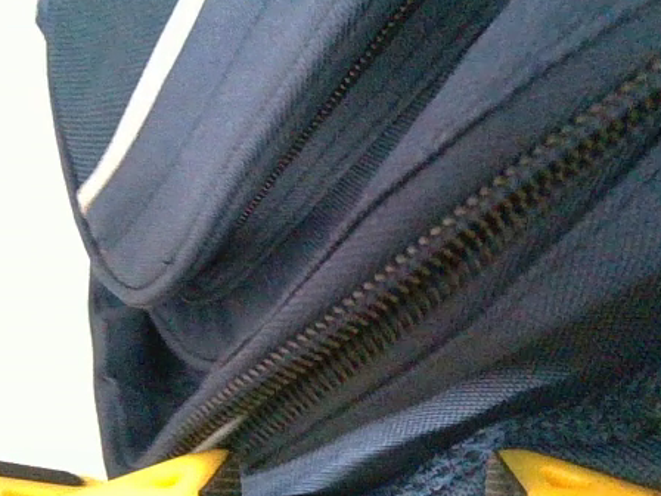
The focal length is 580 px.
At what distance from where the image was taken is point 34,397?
1.739 ft

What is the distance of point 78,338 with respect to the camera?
446 millimetres

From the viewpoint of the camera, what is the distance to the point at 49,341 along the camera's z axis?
48.8 centimetres

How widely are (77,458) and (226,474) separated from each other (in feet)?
1.508

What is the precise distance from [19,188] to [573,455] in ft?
1.665

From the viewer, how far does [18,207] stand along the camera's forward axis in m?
0.497

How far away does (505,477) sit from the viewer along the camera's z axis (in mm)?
80

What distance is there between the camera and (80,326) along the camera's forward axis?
0.441m

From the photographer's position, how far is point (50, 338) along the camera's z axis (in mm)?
485

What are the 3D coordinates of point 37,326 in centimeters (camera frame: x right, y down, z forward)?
(-24.8, 6.7, 50.2)

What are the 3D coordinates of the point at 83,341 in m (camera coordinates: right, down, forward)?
(-0.184, 0.070, 0.442)

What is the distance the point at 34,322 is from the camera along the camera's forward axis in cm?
50.6

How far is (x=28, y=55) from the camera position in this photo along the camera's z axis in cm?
44.4

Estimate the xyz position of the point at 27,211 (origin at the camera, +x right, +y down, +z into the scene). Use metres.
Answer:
(-0.246, -0.029, 0.484)
